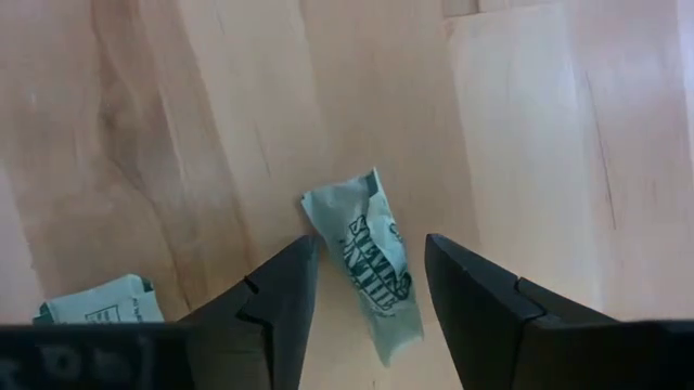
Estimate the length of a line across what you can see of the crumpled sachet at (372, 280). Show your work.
Real span: about 5.6 cm
Edges: (337, 183), (398, 349)
Span in pixels = sqrt((398 - 337)^2 + (349 - 183)^2) = 177 px
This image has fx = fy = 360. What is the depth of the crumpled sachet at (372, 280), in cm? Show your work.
Distance from the camera = focal length * real span / span in pixels = 360 * 5.6 / 177 = 11.4 cm
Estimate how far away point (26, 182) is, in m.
0.094
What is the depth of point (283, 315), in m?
0.068
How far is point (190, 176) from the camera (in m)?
0.101
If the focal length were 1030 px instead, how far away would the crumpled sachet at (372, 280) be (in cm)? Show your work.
Distance from the camera = focal length * real span / span in pixels = 1030 * 5.6 / 177 = 32.6 cm
